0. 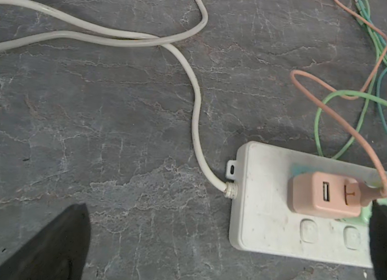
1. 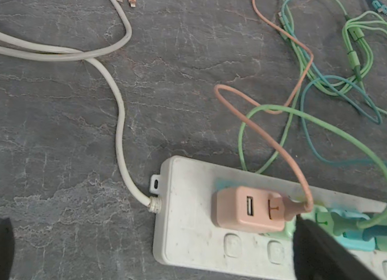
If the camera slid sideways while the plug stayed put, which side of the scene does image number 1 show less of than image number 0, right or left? Left.
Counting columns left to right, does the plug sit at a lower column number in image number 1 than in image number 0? Yes.
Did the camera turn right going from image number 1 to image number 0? No.
